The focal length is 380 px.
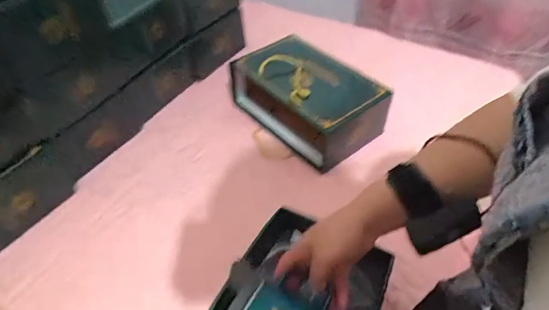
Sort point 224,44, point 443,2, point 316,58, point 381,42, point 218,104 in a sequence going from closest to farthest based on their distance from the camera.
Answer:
point 316,58, point 218,104, point 224,44, point 381,42, point 443,2

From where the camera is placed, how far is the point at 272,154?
27.92 inches

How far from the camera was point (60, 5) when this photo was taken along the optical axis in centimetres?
56.6

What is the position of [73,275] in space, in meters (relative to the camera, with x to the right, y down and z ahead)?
(-0.306, 0.184, 0.584)

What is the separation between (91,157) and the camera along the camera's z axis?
0.69m

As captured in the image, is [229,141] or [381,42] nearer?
[229,141]

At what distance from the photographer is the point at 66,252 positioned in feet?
1.99

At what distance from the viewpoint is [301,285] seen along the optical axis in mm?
422

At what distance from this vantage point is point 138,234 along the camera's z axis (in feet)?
2.09

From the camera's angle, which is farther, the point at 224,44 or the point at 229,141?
the point at 224,44

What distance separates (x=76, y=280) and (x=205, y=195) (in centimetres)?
23.5

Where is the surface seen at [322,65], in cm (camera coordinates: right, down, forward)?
(9.2, -17.0, 73.0)

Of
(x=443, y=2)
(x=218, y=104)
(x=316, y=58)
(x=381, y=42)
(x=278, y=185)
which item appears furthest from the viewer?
(x=443, y=2)

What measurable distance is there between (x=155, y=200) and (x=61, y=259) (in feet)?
0.55

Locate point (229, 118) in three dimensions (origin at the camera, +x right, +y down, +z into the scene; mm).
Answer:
(-94, -76, 796)

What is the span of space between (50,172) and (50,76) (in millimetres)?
162

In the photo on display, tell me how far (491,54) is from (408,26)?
285 mm

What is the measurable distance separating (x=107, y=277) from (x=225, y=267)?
0.590 ft

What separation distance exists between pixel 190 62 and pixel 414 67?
532mm

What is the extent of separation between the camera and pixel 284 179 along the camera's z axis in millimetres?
679

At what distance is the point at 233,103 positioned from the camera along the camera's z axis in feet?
2.71

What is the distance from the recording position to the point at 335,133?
0.65m
